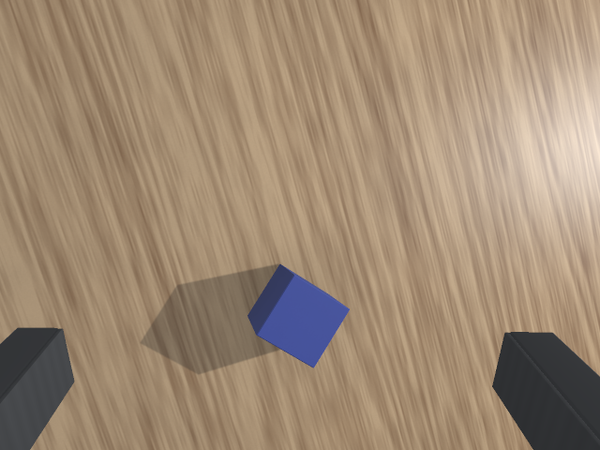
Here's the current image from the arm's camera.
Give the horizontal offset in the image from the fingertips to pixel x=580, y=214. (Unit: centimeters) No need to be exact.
Something like 18 centimeters right.
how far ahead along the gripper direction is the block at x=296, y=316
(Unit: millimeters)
About 91 millimeters, forward only.
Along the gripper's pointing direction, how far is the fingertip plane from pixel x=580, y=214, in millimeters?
About 169 millimeters along the axis.
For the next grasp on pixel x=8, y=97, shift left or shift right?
Left.
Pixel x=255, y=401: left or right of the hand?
Left, judging by the image.
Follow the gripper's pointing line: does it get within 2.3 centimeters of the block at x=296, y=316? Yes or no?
no
